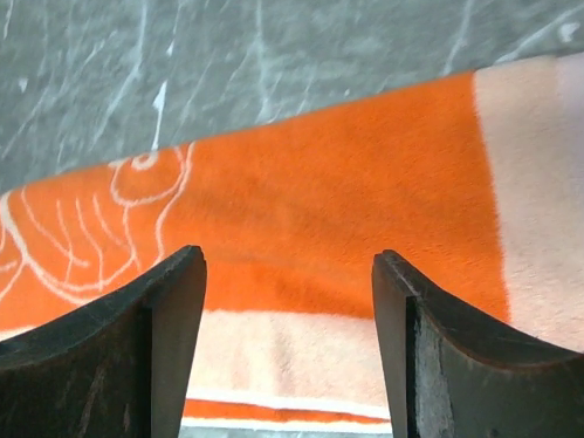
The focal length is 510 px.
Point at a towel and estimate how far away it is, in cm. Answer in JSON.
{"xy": [454, 170], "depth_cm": 24.2}
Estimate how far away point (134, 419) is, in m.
0.092
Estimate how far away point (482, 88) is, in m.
0.235
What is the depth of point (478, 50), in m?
0.258
